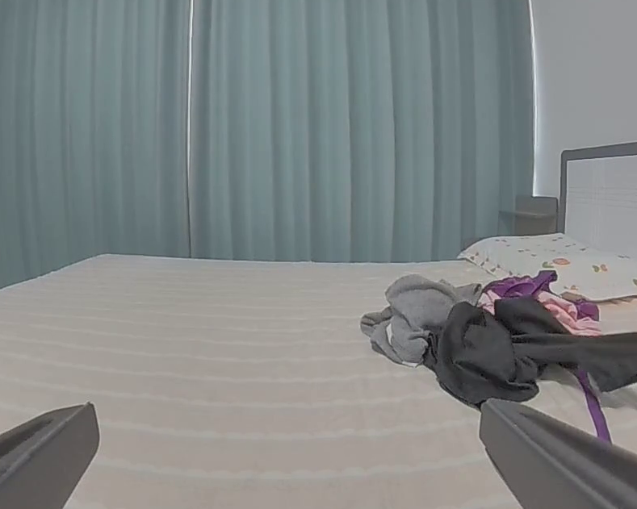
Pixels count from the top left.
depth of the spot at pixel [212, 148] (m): 1.93
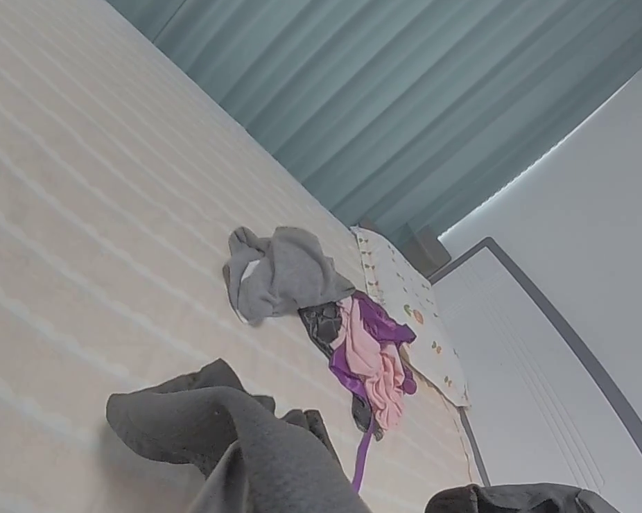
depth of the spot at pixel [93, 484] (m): 0.22
